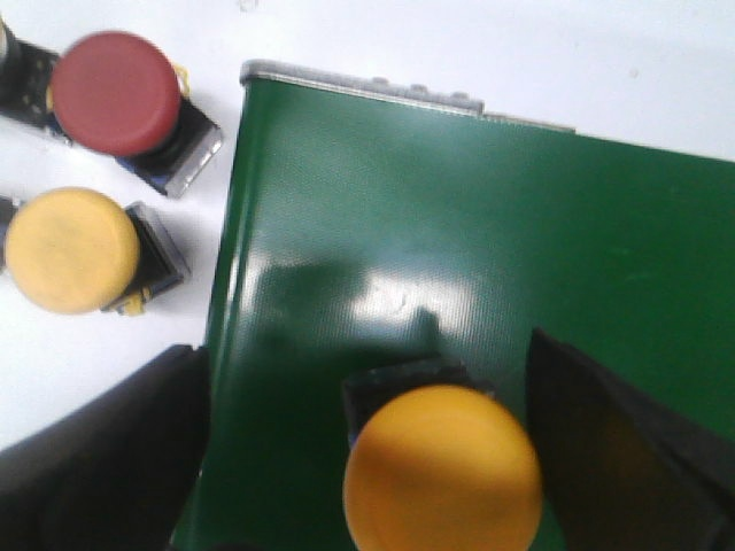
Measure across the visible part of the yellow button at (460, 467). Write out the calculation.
Real span ≈ 3.5 cm
Endpoints: (346, 467), (539, 467)
Span in the image = 539 - 346 = 193 px
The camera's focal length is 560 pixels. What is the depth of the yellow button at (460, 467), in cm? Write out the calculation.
Distance = focal length · real span / span in the image = 560 · 3.5 / 193 = 10.2 cm
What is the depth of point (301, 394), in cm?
18.0
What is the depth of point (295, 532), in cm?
17.8
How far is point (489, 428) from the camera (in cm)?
10.2
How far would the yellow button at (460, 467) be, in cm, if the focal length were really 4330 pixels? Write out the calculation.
Distance = focal length · real span / span in the image = 4330 · 3.5 / 193 = 78.5 cm
